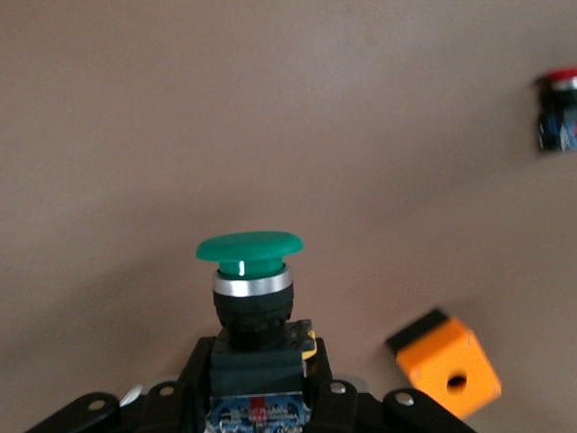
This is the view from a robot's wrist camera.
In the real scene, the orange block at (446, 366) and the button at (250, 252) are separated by 310 millimetres, point to point.
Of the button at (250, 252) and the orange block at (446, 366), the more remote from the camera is the orange block.
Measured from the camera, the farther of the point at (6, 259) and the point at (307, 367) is the point at (6, 259).
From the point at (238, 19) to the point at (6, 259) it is 307 millimetres.
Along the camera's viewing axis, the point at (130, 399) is 378 millimetres out.
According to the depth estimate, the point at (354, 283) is 398 millimetres from the camera.
